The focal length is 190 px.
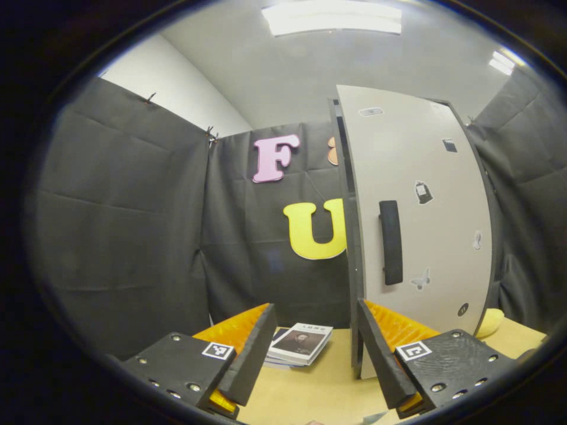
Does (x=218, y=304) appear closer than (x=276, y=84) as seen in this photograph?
Yes

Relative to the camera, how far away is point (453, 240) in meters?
0.310

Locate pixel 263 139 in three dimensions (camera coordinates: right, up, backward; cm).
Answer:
(-15.1, 56.2, -120.2)

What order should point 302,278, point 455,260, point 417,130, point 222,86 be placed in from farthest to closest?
point 222,86 > point 302,278 > point 417,130 > point 455,260

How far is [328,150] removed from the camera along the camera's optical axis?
1.082 meters

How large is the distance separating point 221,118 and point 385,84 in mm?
2441

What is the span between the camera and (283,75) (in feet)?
6.591

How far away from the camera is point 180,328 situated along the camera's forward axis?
706 millimetres

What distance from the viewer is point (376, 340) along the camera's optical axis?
0.076 m

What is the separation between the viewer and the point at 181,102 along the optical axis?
1.504 meters

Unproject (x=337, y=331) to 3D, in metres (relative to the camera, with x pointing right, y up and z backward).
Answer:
(0.253, -0.717, -0.780)

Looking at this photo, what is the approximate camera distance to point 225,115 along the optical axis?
242.7 cm

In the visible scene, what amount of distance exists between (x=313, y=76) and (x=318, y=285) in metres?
2.852

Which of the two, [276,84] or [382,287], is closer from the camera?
[382,287]

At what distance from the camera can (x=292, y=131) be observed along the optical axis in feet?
3.869

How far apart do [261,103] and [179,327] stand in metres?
3.320

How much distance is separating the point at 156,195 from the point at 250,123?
2.878 meters

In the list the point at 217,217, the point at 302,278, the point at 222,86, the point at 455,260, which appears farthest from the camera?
the point at 222,86

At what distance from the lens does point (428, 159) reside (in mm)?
361

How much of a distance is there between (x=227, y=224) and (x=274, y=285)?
1.571ft

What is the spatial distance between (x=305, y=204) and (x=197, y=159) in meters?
0.842

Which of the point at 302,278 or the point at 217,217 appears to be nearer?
the point at 302,278

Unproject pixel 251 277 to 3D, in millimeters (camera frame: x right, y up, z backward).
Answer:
(-191, -414, -1011)
